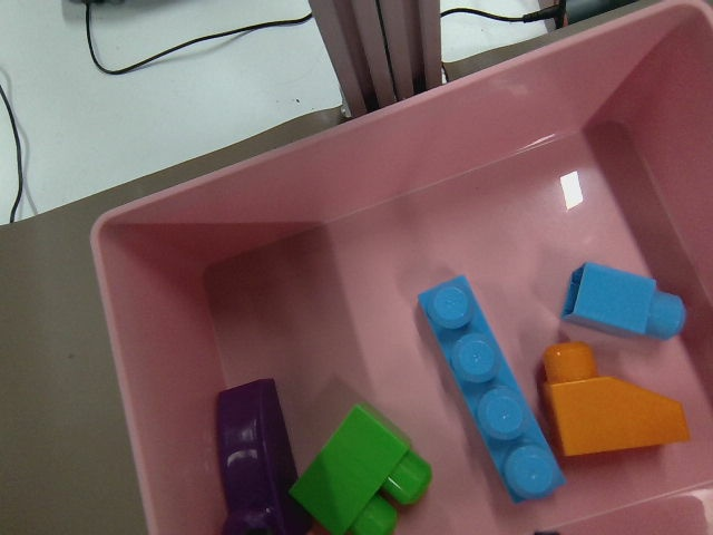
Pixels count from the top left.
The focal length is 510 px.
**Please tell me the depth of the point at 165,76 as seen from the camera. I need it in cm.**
54 centimeters

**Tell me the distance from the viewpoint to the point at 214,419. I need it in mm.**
316 millimeters

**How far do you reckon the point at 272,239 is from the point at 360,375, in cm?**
11 centimeters

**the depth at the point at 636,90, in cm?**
30 centimeters

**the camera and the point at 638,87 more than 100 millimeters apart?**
Yep

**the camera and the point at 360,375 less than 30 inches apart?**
Yep

